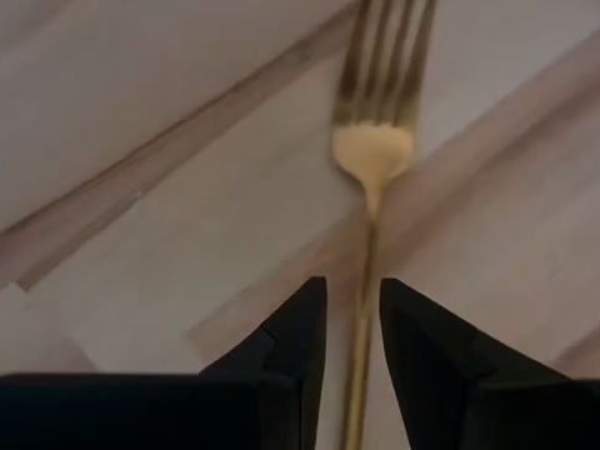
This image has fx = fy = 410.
Need the farther of the point at (474, 190) and the point at (296, 405) from the camera.
1: the point at (296, 405) 2: the point at (474, 190)
Answer: 2
How far into the scene is the slim gold fork at (373, 149), counting from the camera?
1: 21.9 centimetres 2: 12.7 centimetres 3: 37.9 centimetres
Answer: 2
Camera distance of the point at (218, 270)?
1: 6.7 centimetres 2: 13.3 centimetres 3: 26.3 centimetres 4: 3.4 centimetres
Answer: 2
From where this photo was taken, how far away is the point at (41, 223)?
1: 12.6 centimetres 2: 24.5 centimetres 3: 47.7 centimetres
Answer: 1
Camera-to-point at (390, 161) range?
1: 12.8 centimetres 2: 7.0 centimetres
Answer: 1
Depth reading at the point at (348, 414)?
1: 25.9 centimetres 2: 84.0 centimetres 3: 46.7 centimetres 4: 14.4 centimetres
Answer: 4
Checking: how far is the point at (174, 299) from my camera right now?
1: 6.6 centimetres 2: 9.3 centimetres 3: 13.3 centimetres
Answer: 3
